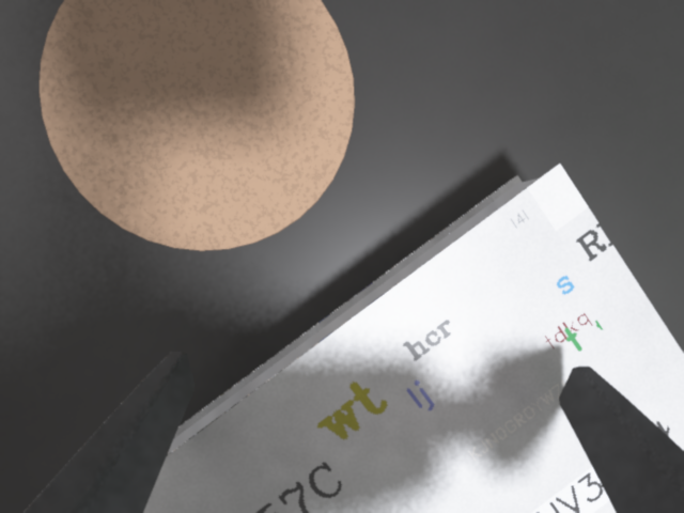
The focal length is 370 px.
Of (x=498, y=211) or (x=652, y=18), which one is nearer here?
(x=498, y=211)

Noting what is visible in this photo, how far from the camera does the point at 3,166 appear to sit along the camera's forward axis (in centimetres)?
10.7

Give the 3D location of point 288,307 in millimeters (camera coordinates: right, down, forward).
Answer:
(-17, 16, 116)

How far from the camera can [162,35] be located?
10.4cm

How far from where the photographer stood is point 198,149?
107mm

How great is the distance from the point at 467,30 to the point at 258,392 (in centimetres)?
12.2

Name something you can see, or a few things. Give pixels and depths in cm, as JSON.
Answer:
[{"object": "coaster", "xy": [198, 113], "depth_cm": 10.6}]

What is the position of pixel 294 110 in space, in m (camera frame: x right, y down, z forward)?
(-0.014, -0.043, 0.108)

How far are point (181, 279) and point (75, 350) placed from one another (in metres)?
0.039

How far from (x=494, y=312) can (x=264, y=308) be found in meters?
0.067

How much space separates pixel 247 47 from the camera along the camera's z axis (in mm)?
106

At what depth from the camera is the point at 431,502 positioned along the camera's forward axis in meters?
0.100

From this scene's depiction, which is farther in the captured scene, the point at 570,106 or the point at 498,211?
the point at 570,106

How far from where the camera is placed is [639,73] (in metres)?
0.118

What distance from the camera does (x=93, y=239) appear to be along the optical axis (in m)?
0.110

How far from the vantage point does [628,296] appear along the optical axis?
0.100 meters

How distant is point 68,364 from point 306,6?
128 millimetres
